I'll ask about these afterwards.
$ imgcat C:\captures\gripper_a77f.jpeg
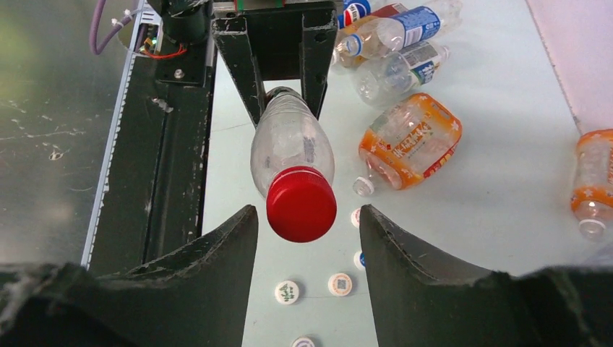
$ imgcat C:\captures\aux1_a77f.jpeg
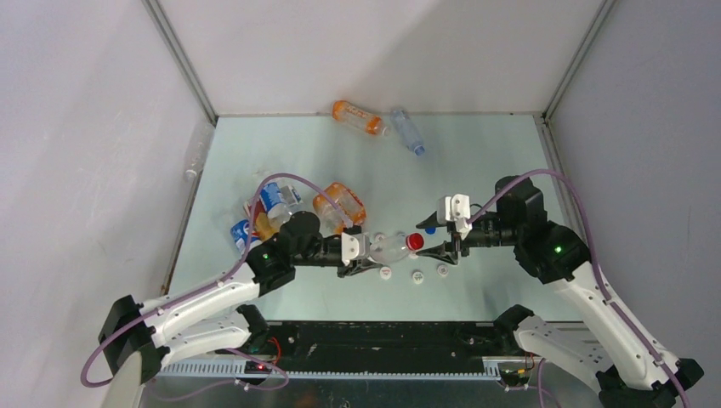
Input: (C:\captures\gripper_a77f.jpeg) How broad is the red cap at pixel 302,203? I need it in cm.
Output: 3.0 centimeters.
